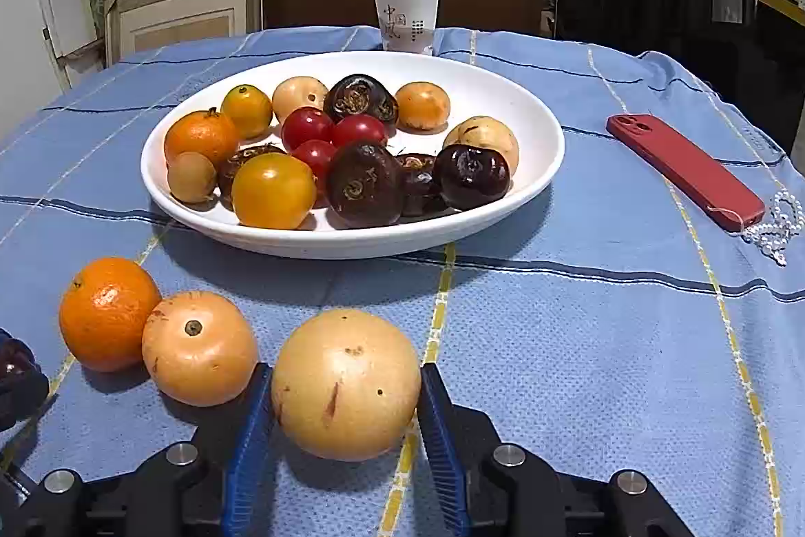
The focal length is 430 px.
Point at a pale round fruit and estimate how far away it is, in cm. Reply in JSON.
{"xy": [346, 384], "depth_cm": 10.3}
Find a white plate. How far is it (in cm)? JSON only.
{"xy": [542, 143], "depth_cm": 22.0}
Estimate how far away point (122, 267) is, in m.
0.151
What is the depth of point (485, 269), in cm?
19.0
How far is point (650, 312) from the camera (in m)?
0.162
